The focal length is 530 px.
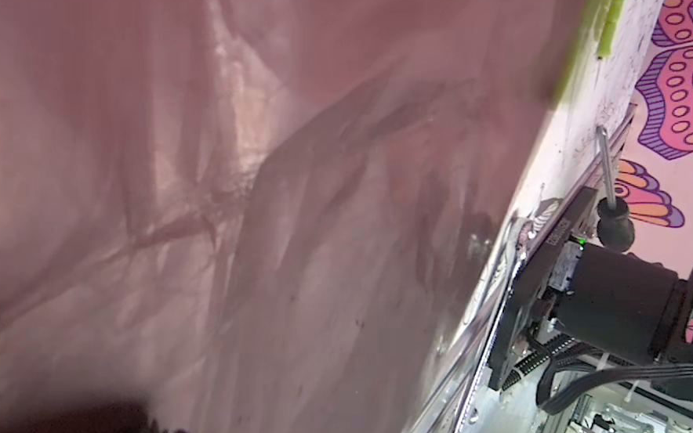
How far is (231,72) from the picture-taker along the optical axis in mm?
75

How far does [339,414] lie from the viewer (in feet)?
0.577

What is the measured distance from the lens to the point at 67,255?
6.1 centimetres

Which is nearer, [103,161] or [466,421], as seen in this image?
[103,161]

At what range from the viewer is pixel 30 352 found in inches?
2.42

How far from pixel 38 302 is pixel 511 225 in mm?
289

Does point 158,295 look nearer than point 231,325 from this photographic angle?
Yes

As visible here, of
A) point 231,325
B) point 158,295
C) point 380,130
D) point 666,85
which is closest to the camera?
point 158,295

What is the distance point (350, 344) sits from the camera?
0.162m

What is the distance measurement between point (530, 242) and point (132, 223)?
349 millimetres

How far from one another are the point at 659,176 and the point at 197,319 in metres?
0.702

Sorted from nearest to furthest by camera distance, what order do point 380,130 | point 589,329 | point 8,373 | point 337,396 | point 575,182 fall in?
point 8,373 < point 380,130 < point 337,396 < point 589,329 < point 575,182

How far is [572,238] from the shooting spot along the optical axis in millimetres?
454

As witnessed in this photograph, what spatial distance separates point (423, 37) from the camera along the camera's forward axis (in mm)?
125

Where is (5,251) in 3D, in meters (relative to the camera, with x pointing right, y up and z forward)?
(-0.038, -0.004, 0.052)

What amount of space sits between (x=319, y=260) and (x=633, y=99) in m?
0.646

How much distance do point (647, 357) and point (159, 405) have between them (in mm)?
394

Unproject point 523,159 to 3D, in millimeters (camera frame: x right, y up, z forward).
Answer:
(77, 27, 294)

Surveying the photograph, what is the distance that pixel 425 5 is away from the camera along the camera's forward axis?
0.118 meters

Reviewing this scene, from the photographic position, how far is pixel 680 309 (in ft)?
1.389

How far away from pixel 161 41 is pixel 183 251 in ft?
0.110

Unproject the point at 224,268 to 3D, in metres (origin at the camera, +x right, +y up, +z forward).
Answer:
(-0.022, -0.009, 0.094)

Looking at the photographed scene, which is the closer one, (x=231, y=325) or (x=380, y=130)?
(x=231, y=325)
